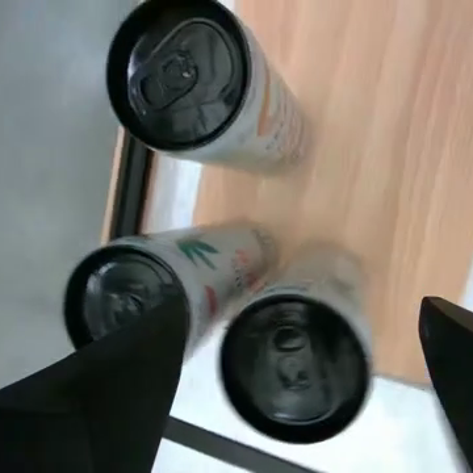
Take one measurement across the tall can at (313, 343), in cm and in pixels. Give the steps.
Real span ≈ 5.2 cm
Endpoints: (222, 343), (371, 343)
Apparent span = 371 - 222 = 149 px
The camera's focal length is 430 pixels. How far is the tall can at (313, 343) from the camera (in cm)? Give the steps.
Distance = focal length · real span / apparent span = 430 · 5.2 / 149 = 15.0 cm
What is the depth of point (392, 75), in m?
0.272
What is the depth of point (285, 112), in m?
0.196
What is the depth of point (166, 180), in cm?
36.0
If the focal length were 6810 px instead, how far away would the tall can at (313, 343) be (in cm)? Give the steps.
Distance = focal length · real span / apparent span = 6810 · 5.2 / 149 = 237.7 cm
